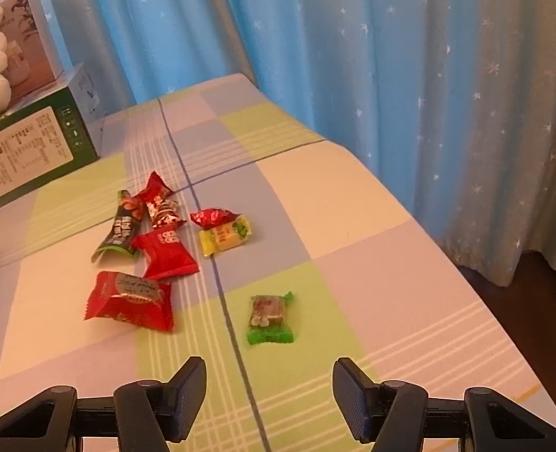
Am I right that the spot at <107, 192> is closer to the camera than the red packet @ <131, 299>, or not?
nope

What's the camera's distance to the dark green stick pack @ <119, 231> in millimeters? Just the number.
369

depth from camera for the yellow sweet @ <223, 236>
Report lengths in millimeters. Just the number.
339

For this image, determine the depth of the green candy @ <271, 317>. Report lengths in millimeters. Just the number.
259

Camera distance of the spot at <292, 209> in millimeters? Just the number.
369

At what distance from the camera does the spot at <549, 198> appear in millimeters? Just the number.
1010

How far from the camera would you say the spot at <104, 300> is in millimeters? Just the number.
262

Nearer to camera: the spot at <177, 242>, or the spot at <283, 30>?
spot at <177, 242>

